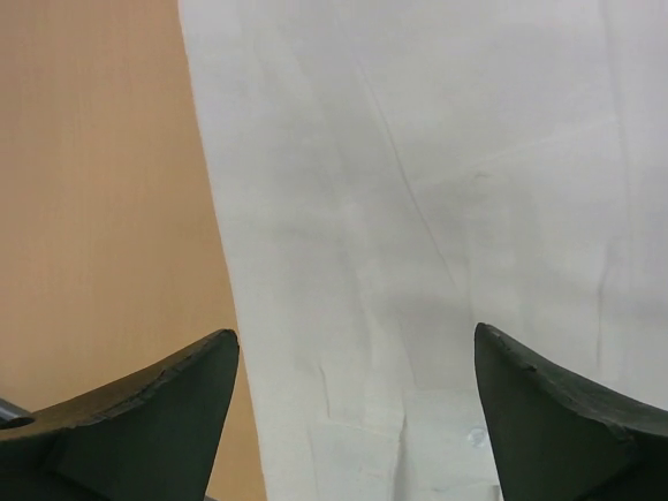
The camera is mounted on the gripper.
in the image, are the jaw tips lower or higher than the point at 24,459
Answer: higher
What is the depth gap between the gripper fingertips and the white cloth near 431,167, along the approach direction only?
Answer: approximately 105 mm
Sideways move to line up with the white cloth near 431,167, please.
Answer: right 35 mm
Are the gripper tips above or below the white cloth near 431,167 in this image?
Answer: below
